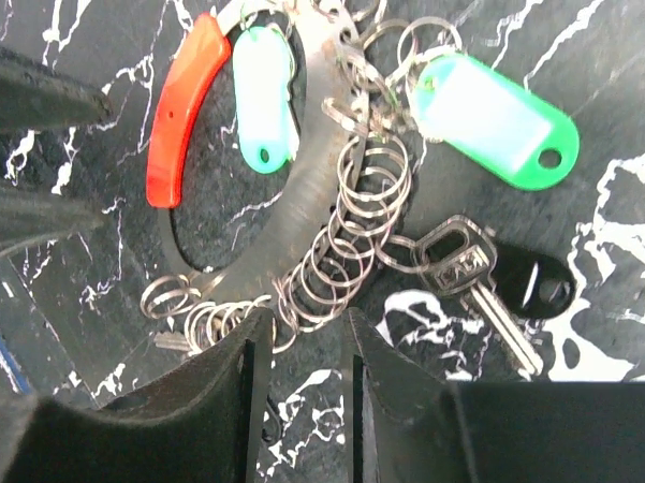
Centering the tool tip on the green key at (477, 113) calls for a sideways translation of 2.0 inches right.
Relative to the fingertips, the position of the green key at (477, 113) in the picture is higher.
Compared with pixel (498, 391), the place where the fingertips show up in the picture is higher.
